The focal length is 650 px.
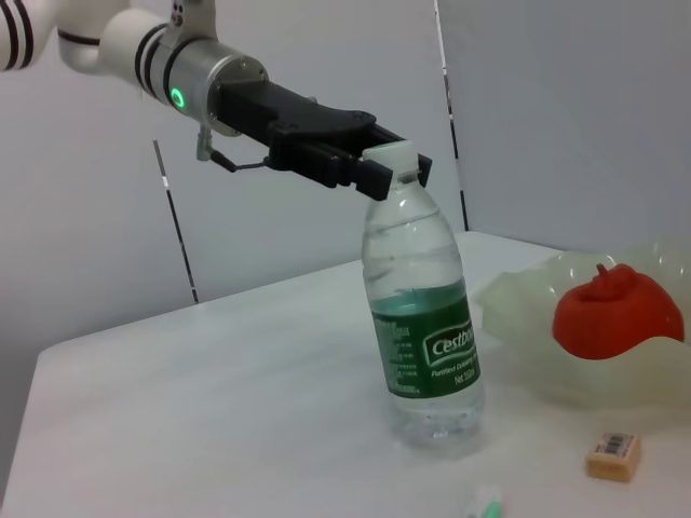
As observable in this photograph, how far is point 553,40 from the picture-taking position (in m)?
0.70

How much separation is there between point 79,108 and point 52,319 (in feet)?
0.85

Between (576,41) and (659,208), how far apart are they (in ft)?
0.62

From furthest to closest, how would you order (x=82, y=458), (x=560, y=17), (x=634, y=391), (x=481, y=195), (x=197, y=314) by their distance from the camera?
(x=481, y=195) → (x=197, y=314) → (x=560, y=17) → (x=82, y=458) → (x=634, y=391)

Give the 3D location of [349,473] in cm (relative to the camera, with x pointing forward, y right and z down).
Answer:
(40.4, -0.2, 13.1)

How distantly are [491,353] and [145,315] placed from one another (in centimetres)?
49.7

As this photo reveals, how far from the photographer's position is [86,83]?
0.78 metres

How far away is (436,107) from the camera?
3.021 feet

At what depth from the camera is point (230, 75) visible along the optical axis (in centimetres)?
43.8

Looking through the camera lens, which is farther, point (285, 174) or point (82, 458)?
point (285, 174)

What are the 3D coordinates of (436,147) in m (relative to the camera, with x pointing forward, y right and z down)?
(0.933, 0.120, -0.162)

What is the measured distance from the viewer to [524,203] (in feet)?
2.73

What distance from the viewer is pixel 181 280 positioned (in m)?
0.86

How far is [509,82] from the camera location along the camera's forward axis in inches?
31.23

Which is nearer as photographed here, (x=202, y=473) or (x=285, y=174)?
(x=202, y=473)

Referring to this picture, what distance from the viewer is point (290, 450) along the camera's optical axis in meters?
0.44

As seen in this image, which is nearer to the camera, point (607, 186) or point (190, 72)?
point (190, 72)

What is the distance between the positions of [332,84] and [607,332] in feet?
1.80

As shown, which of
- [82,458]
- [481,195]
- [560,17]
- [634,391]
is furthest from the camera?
[481,195]

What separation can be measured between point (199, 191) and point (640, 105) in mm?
526

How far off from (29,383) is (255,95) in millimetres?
559

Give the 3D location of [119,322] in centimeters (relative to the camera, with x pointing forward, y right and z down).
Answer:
(84.0, -29.8, 7.9)

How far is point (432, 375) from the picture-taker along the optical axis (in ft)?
1.29
